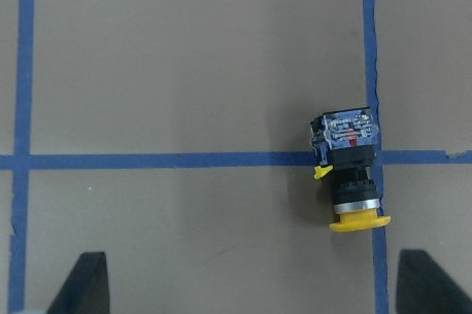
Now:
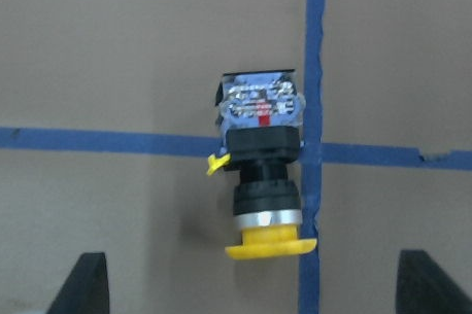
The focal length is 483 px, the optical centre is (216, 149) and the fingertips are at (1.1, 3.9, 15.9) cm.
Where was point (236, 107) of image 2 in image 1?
[334, 134]
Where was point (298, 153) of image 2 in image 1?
[373, 161]
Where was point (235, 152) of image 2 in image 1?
[336, 164]
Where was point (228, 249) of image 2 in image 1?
[331, 226]
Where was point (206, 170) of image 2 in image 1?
[313, 175]
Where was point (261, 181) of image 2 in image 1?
[353, 182]
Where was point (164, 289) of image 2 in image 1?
[285, 255]
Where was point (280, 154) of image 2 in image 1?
[365, 164]
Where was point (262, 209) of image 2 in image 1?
[355, 200]
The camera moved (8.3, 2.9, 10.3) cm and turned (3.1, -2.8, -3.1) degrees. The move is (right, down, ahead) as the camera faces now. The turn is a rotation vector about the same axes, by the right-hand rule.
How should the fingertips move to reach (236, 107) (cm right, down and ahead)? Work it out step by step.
Match in image 1: (334, 134)
Lens distortion: small
With the camera's turn undone = (334, 134) rotated by (-3.1, 2.8, 3.1) degrees = (359, 167)
Parallax in x = 359 - 236 = 123 px
Pixels from centre = 359 - 216 = 143 px
Depth = (focal length * move right - pixels from centre * move ahead) / parallax = (483 * 8.3 - 143 * 10.3) / 123 = (4008.9 - 1472.9) / 123 = 2536 / 123 = 20.6 cm
Right of the camera = (x - centre x) * depth / focal length = (236 - 216) * 20.6 / 483 = 0.9 cm
Down from the camera = (y - centre y) * depth / focal length = (107 - 149) * 20.6 / 483 = -1.8 cm
From the fingertips = (right, down, depth) - fingertips = (0.9, -1.8, 20.6) - (1.1, 3.9, 15.9) = (-0.2, -5.7, 4.7) cm
Between the fingers? no
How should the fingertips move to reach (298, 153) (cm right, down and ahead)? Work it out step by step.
Match in image 1: (373, 161)
Lens distortion: small
With the camera's turn undone = (373, 161) rotated by (-3.1, 2.8, 3.1) degrees = (398, 197)
Parallax in x = 398 - 298 = 100 px
Pixels from centre = 398 - 216 = 182 px
Depth = (focal length * move right - pixels from centre * move ahead) / parallax = (483 * 8.3 - 182 * 10.3) / 100 = (4008.9 - 1874.6) / 100 = 2134.3 / 100 = 21.3 cm
Right of the camera = (x - centre x) * depth / focal length = (298 - 216) * 21.3 / 483 = 3.6 cm
Down from the camera = (y - centre y) * depth / focal length = (153 - 149) * 21.3 / 483 = 0.2 cm
From the fingertips = (right, down, depth) - fingertips = (3.6, 0.2, 21.3) - (1.1, 3.9, 15.9) = (2.5, -3.7, 5.4) cm
Between the fingers? no
